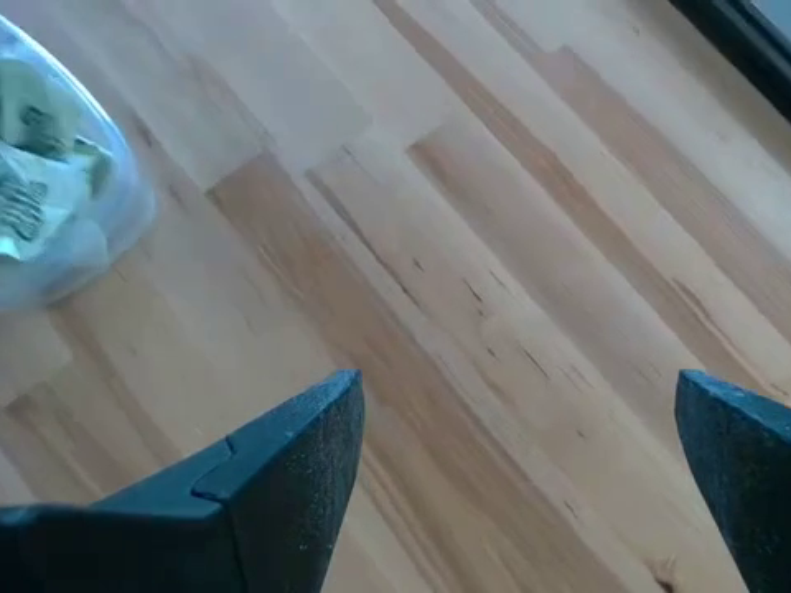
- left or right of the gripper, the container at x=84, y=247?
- Left.
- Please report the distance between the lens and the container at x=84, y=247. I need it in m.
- Approximately 0.23 meters.
